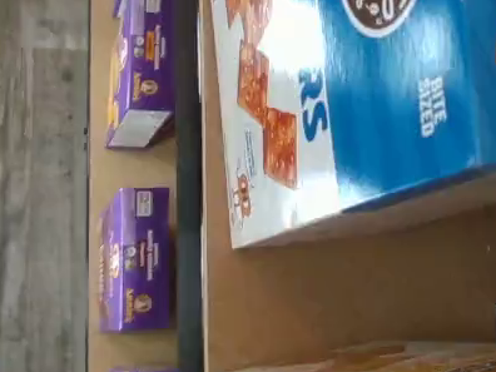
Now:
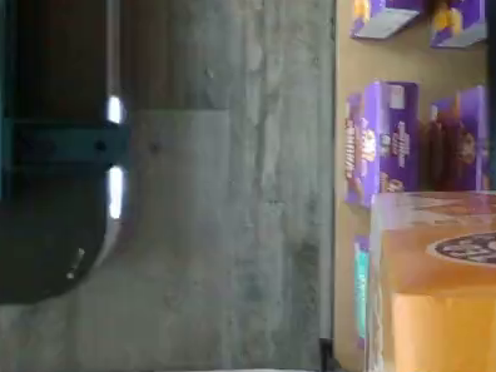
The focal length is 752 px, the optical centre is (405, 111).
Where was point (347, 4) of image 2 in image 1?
[100, 112]
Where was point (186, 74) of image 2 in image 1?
out of view
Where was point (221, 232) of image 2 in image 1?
out of view
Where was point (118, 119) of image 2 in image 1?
out of view
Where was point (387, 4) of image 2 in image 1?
[133, 105]
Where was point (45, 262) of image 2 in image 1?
out of view
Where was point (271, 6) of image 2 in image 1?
[15, 119]
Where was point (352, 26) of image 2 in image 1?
[106, 136]
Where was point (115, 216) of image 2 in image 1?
out of view
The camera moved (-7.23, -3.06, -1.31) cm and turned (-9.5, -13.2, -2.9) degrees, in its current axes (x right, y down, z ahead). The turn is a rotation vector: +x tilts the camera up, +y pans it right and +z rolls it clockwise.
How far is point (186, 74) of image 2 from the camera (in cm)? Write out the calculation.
In image 1: out of view, so can't triangulate
Depth ≈ 103.3 cm
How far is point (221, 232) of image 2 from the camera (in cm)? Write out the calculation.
In image 1: out of view, so can't triangulate
Depth ≈ 102.6 cm
